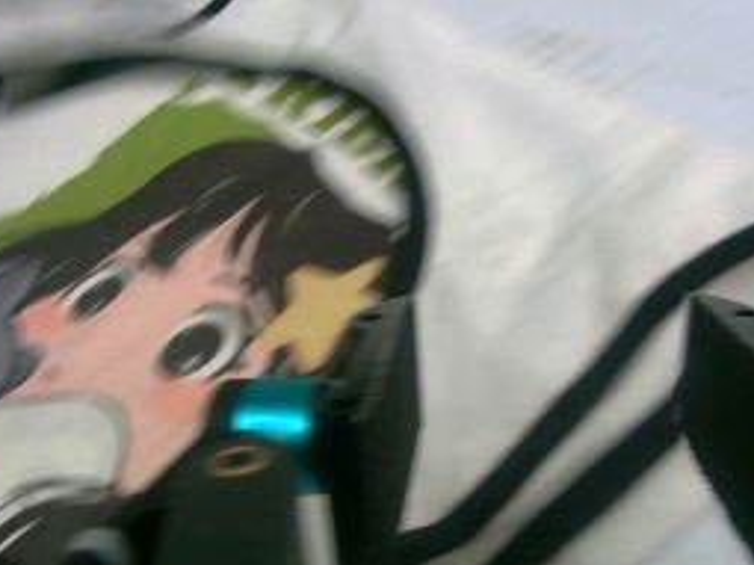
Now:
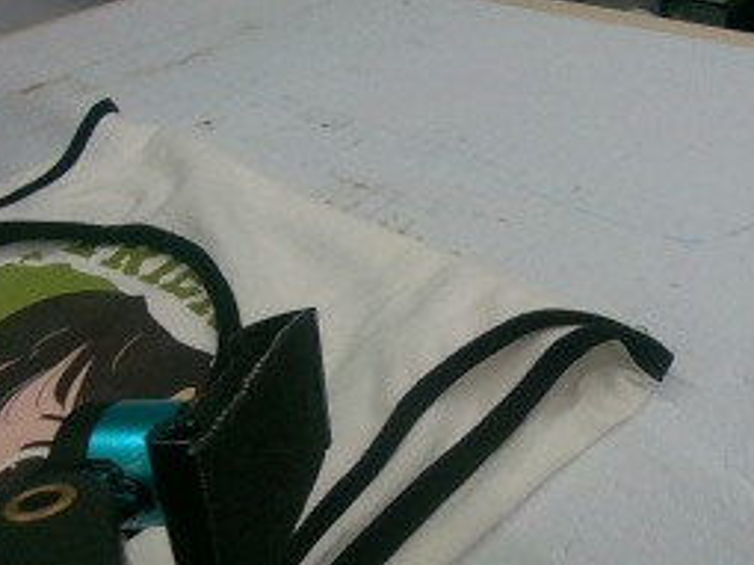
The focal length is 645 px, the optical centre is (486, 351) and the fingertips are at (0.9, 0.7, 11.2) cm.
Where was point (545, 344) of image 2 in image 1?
out of view
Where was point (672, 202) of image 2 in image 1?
out of view
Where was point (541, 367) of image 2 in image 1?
out of view
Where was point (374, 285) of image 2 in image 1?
[588, 155]
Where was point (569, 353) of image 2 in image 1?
out of view
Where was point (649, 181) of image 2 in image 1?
out of view
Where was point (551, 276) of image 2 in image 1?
out of view
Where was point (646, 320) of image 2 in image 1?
out of view
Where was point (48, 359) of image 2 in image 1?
[220, 211]
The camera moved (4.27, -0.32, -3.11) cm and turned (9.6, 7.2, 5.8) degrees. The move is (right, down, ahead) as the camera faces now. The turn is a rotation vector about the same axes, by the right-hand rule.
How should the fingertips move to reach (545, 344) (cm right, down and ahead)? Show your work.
Match in image 1: out of view, so can't triangulate
Depth ≈ 19.7 cm
Right of the camera = (x − centre x) × depth / focal length = (545 − 486) × 19.7 / 645 = 1.8 cm
Down from the camera = (y − centre y) × depth / focal length = (344 − 351) × 19.7 / 645 = -0.2 cm
From the fingertips = (right, down, depth) − fingertips = (1.8, -0.2, 19.7) − (0.9, 0.7, 11.2) = (0.9, -0.9, 8.5) cm
Would the fingertips close on that exact spot? no
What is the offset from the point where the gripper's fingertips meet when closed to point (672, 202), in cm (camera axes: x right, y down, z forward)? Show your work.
Match in image 1: out of view, so can't triangulate
Depth ≈ 27.2 cm
Right of the camera = (x − centre x) × depth / focal length = (672 − 486) × 27.2 / 645 = 7.8 cm
Down from the camera = (y − centre y) × depth / focal length = (202 − 351) × 27.2 / 645 = -6.3 cm
From the fingertips = (right, down, depth) − fingertips = (7.8, -6.3, 27.2) − (0.9, 0.7, 11.2) = (6.9, -7.0, 16.0) cm
Would the fingertips close on that exact spot? no
